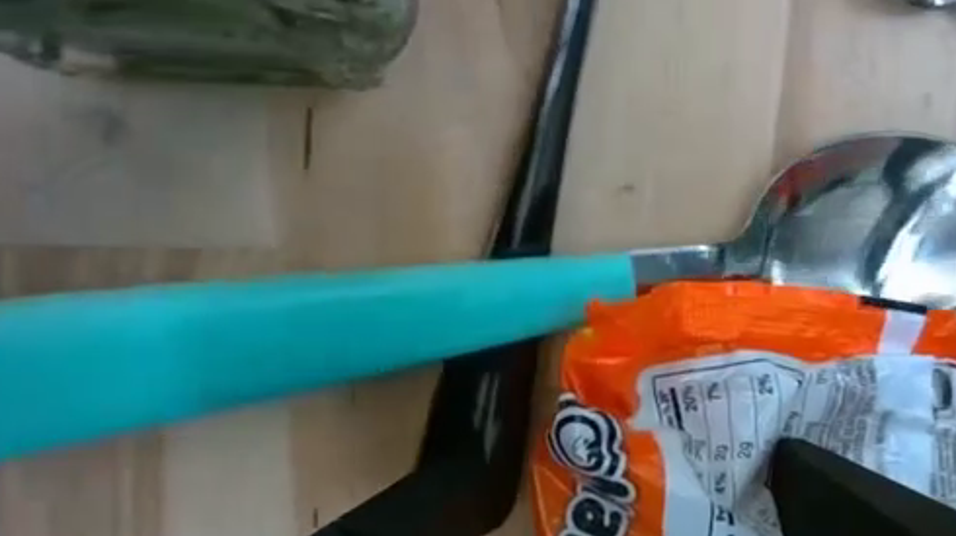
After swapping the positions of the orange noodle packet at (724, 535) and the teal-handled spoon at (295, 340) in an editor, which side of the orange noodle packet at (724, 535) is the teal-handled spoon at (295, 340) on, right or left?
(1) left
(2) right
-> (2)
Suppose the teal-handled spoon at (295, 340) is centered in the frame; which way should the camera turn to center the orange noodle packet at (724, 535) instead, right or left?
(1) left
(2) right
-> (2)
